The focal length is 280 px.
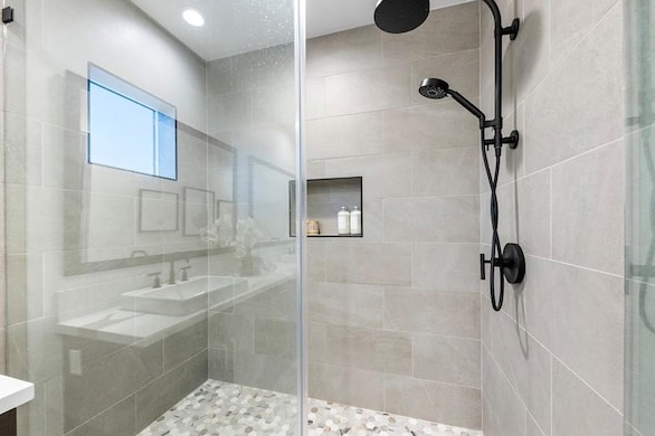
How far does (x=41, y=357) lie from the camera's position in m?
0.94

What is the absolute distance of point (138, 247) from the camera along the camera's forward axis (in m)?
1.10

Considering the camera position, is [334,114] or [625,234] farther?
[334,114]

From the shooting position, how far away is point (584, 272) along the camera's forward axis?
2.01 feet

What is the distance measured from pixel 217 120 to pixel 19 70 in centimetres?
59

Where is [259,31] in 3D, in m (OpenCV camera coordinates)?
(-0.26, -0.71, 1.07)

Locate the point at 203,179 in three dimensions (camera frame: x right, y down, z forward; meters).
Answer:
(-0.50, -0.15, 1.12)

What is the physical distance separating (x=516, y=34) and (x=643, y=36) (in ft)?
2.34

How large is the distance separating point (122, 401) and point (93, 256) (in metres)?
0.57

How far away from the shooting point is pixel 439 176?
4.92 feet

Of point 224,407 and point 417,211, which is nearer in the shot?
point 224,407

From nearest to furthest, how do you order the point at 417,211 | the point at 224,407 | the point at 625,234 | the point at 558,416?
the point at 625,234
the point at 558,416
the point at 224,407
the point at 417,211

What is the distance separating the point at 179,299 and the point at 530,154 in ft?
4.55

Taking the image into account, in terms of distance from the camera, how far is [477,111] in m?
1.13

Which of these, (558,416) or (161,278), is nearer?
(558,416)

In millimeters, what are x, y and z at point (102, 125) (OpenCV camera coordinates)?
(-840, -343, 1049)

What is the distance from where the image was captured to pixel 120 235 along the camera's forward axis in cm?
107

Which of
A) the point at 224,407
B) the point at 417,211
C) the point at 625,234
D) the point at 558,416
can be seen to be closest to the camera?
the point at 625,234

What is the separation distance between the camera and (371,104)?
1625 millimetres

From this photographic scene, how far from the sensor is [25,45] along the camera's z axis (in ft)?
3.00

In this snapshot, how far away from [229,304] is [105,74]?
1.00 m

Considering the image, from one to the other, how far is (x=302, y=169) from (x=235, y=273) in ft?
1.63

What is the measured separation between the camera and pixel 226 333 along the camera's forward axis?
1110 millimetres
